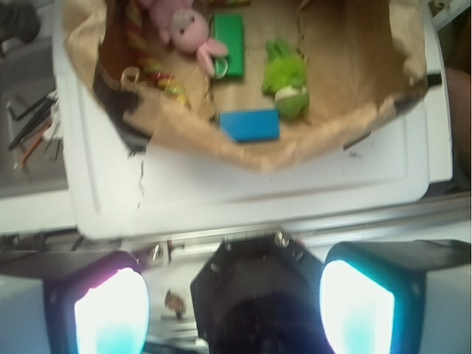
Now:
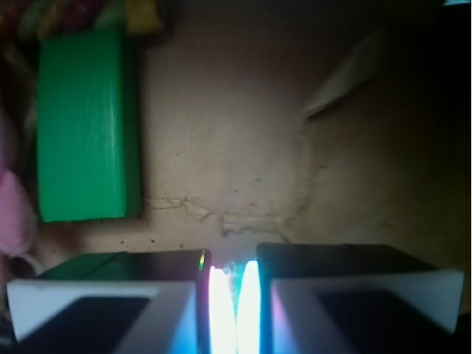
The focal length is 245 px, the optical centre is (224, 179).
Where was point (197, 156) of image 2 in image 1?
[266, 31]
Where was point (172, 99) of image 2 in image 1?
[255, 13]
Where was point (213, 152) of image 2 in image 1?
[271, 29]
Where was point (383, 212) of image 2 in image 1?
[327, 40]
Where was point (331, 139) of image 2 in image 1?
[308, 18]
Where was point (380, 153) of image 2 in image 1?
[323, 21]
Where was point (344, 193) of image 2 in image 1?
[314, 35]
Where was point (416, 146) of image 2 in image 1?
[335, 18]
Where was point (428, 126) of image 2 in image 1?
[338, 11]
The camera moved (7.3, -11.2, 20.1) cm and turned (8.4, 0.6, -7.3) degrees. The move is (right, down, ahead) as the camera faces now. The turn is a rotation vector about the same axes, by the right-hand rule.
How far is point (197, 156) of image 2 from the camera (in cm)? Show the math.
Match in image 1: (266, 31)
Lens distortion: too large to triangulate
Depth by eye ≈ 9.2 cm
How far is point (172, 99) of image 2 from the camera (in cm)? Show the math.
Match in image 1: (255, 13)
Lens distortion: too large to triangulate
Depth by eye ≈ 9.3 cm
